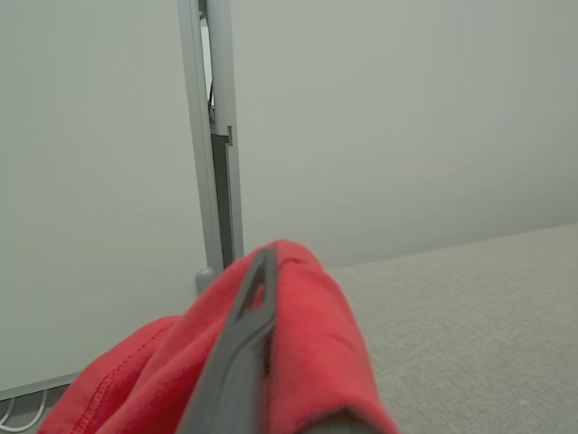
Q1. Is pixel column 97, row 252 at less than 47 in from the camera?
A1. yep

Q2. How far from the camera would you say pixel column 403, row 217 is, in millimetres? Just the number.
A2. 910

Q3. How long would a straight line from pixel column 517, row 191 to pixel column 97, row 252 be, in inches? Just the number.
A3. 38.9

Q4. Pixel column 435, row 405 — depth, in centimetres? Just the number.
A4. 28.0

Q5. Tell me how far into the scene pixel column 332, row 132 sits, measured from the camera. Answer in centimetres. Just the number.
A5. 77.1

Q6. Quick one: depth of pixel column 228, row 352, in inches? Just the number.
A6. 2.7

